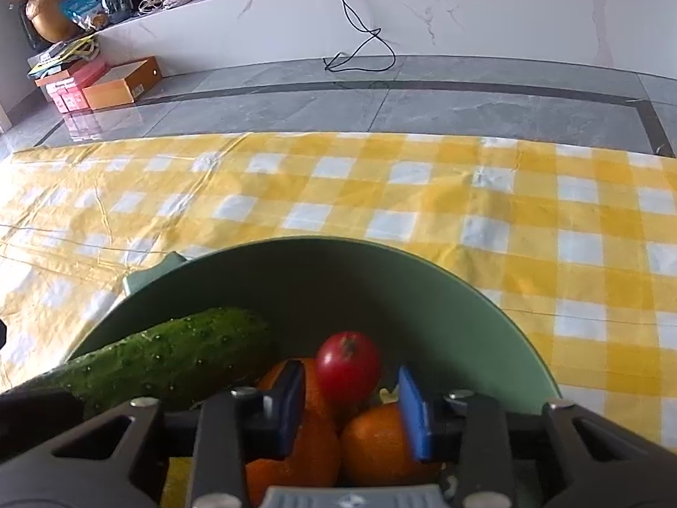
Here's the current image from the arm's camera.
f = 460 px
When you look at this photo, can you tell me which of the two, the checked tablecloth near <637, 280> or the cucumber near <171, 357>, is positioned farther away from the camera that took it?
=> Between the checked tablecloth near <637, 280> and the cucumber near <171, 357>, the greater distance from the camera belongs to the checked tablecloth.
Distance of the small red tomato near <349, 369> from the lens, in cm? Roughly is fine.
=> Relative to the camera, the small red tomato near <349, 369> sits at a depth of 14 centimetres.
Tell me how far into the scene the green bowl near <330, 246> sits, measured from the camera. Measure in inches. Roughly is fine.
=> In this image, the depth of the green bowl near <330, 246> is roughly 7 inches.
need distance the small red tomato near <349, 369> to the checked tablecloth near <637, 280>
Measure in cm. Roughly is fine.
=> Taking depth into account, the small red tomato near <349, 369> and the checked tablecloth near <637, 280> are 19 centimetres apart.
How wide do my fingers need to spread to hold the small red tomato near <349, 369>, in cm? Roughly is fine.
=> The estimated width of the small red tomato near <349, 369> is 2 centimetres.
